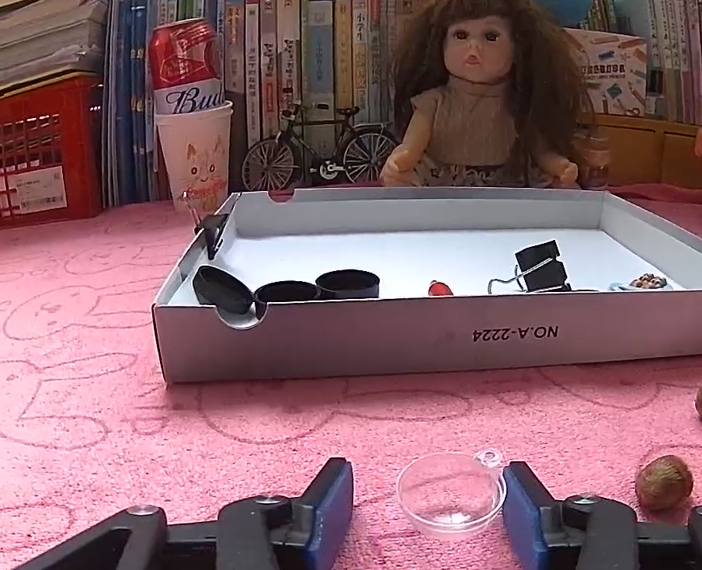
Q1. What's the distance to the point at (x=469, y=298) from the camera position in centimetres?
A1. 22.5 centimetres

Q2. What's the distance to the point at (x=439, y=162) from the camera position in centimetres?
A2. 54.2 centimetres

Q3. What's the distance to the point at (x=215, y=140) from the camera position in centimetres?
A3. 52.4 centimetres

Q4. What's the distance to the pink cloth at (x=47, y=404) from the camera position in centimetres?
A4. 22.2 centimetres

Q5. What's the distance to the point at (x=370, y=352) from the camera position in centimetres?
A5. 23.2 centimetres

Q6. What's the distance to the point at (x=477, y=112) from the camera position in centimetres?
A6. 51.6 centimetres

